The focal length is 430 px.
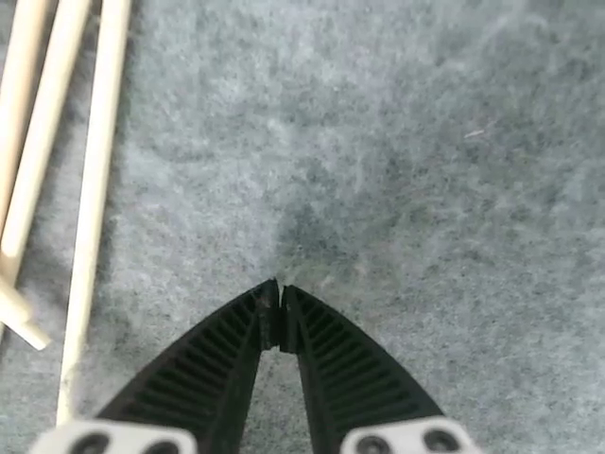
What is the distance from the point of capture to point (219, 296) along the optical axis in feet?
0.425

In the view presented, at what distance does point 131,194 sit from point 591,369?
0.155 metres

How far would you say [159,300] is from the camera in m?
0.130

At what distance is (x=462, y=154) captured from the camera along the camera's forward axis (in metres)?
0.116

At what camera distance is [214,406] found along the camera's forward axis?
0.271 ft

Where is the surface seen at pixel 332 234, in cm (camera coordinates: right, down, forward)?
(0.6, 0.2, 12.3)

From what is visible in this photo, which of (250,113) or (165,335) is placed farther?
(165,335)

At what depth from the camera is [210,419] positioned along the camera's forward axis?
0.080 metres

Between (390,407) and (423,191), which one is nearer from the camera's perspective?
(390,407)

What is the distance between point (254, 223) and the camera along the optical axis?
122 mm

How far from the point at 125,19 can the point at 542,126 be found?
109 millimetres

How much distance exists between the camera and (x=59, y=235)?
12.2cm

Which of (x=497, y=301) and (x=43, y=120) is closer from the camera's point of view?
(x=43, y=120)

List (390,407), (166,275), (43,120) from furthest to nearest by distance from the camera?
(166,275)
(43,120)
(390,407)

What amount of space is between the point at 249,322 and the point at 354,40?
0.248 feet

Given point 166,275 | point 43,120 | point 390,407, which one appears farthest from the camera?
point 166,275

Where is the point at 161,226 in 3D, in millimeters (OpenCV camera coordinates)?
(-43, 0, 122)

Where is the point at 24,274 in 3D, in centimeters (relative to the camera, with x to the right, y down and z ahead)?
(-8.5, 1.4, 12.6)

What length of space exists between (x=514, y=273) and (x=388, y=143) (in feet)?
0.184

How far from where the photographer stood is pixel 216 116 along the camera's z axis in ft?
0.367

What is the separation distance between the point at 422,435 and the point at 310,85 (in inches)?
3.27

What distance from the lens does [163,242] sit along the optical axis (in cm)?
12.3

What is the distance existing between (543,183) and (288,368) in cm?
9.4
